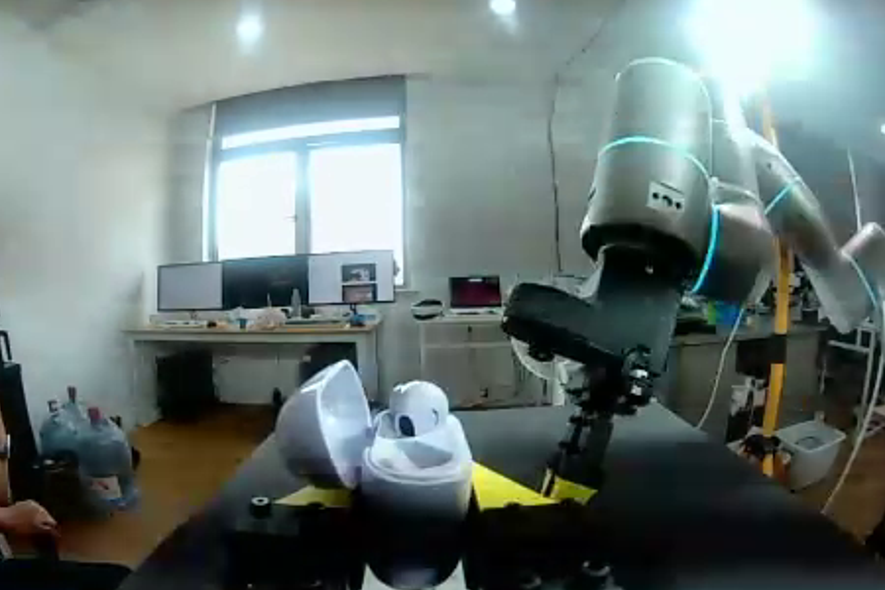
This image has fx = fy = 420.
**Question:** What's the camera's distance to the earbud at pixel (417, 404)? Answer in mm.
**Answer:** 109 mm.

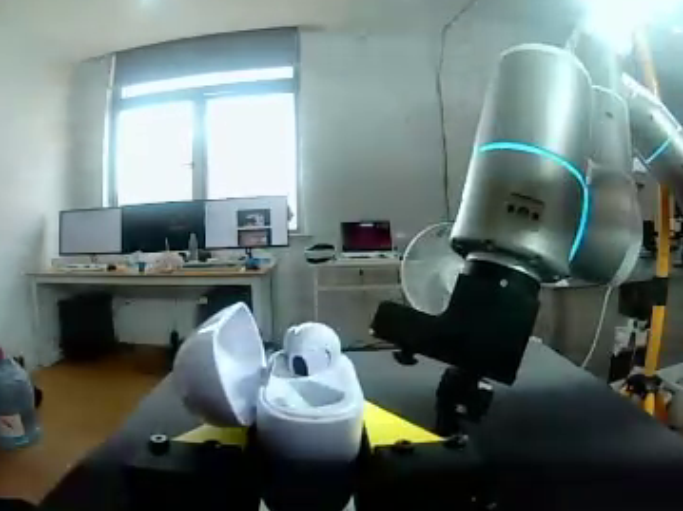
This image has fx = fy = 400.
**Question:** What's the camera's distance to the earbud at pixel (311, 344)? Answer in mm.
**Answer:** 111 mm.

